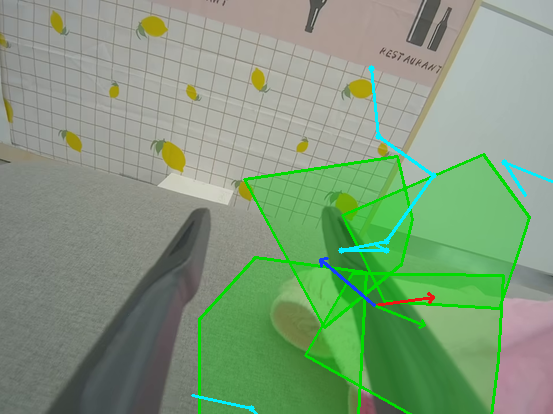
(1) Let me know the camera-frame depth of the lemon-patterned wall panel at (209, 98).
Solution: 79.3 cm
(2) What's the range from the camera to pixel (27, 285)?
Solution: 21.0 cm
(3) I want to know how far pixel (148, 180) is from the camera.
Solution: 92.7 cm
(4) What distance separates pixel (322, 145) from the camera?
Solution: 85.2 cm
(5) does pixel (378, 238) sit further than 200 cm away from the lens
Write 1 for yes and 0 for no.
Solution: 0
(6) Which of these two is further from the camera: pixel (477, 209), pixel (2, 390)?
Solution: Pixel (477, 209)
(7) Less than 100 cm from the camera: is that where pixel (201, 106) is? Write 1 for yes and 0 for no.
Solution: 1
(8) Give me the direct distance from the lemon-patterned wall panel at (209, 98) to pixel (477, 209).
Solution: 104.5 cm
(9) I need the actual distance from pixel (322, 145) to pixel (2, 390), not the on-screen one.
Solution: 82.2 cm
